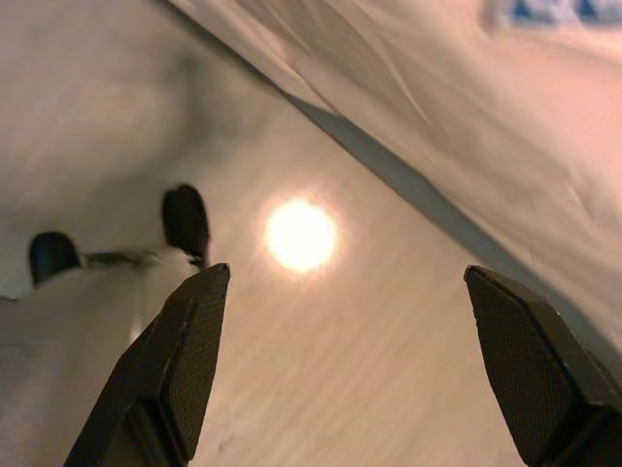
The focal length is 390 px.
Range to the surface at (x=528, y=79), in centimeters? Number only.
22.6
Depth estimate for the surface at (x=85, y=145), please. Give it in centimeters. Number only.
60.4
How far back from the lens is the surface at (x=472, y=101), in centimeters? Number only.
24.9
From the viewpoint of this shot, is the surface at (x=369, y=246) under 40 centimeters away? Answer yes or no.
no
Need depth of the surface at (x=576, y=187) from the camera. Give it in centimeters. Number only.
25.9
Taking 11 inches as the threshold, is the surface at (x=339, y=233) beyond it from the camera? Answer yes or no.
yes
